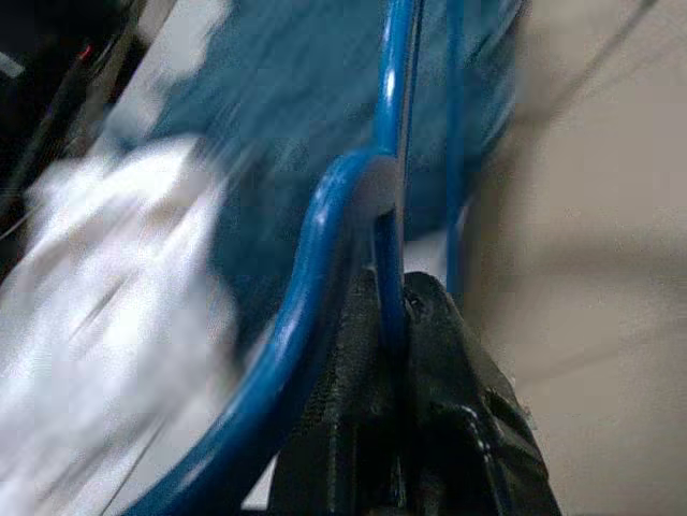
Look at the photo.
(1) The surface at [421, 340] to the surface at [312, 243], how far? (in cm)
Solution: 2.7 centimetres
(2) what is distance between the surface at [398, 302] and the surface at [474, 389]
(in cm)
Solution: 1.8 centimetres
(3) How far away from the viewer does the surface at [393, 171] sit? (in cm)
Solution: 6.5 centimetres
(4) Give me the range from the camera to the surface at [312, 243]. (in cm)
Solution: 5.2 centimetres
